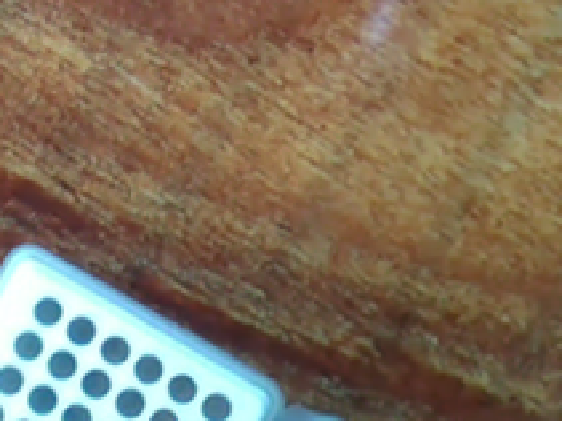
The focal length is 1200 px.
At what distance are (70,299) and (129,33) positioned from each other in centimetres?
10.5

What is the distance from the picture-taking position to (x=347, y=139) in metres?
0.397

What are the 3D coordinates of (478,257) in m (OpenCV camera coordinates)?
(0.063, 0.015, 0.400)

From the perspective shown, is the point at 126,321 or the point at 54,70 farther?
the point at 54,70

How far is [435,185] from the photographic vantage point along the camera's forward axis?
1.311 feet

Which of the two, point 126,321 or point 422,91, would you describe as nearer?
point 126,321

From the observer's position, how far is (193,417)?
1.071ft

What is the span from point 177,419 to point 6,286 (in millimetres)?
59

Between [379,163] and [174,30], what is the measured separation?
80mm

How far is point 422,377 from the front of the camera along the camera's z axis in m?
0.394

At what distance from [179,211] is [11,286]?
7.8cm

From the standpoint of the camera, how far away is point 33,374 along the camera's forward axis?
1.054ft

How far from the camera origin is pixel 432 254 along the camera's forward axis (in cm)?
39.8

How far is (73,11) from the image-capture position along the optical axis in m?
0.388

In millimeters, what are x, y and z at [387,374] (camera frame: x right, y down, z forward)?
(33, 52, 392)

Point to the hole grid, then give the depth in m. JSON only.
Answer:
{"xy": [89, 395], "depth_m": 0.322}

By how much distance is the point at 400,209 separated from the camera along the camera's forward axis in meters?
0.397
